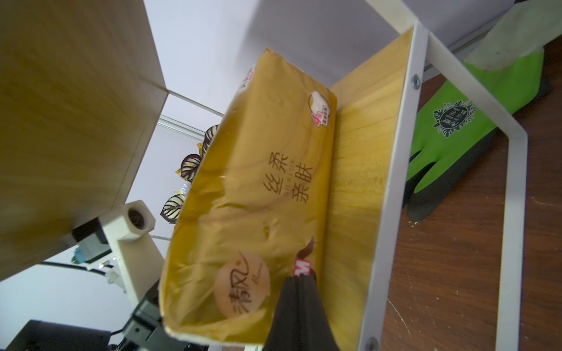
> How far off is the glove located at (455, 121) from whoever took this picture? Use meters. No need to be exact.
About 0.20 m
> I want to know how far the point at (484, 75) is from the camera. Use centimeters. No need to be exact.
About 19 cm
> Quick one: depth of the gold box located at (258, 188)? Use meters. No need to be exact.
About 0.10 m
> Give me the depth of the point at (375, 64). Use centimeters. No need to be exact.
About 12 cm
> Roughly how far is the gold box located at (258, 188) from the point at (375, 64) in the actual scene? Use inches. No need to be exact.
About 4 in
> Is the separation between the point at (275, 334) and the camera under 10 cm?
Yep
